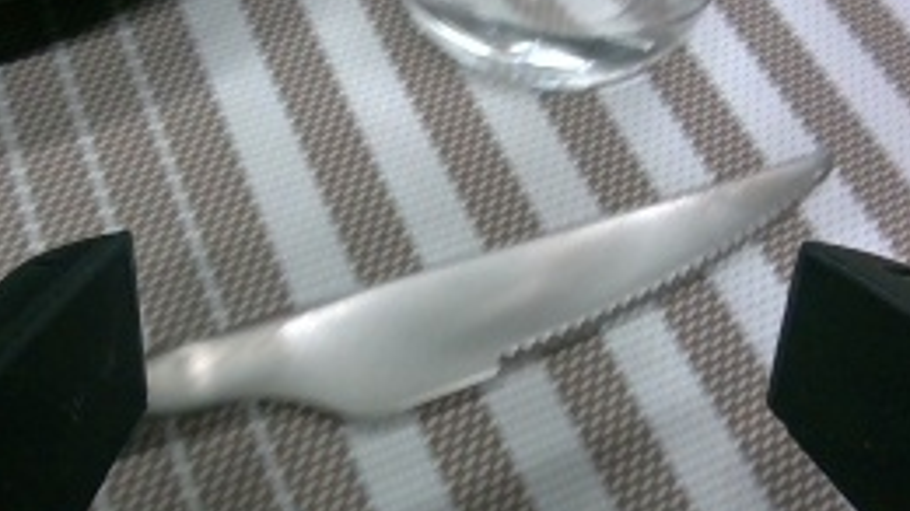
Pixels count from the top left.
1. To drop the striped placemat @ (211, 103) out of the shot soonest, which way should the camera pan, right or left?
right
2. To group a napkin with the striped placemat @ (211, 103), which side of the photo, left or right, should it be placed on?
left
